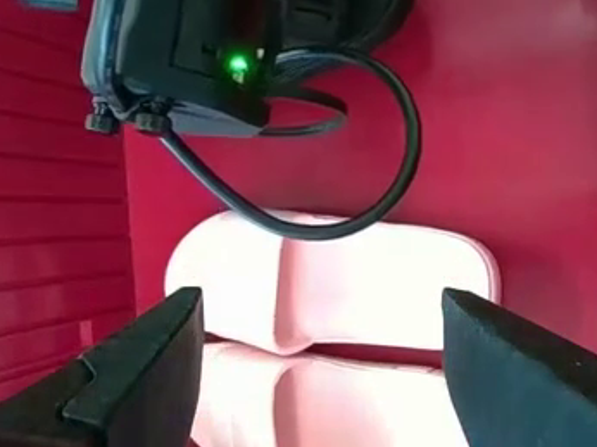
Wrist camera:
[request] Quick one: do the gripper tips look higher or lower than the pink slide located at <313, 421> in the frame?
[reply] higher
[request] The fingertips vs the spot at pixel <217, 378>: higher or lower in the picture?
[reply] higher
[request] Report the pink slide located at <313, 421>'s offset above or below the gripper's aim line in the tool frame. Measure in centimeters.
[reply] 16.7 down
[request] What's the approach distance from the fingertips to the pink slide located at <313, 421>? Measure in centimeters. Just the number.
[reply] 17.0
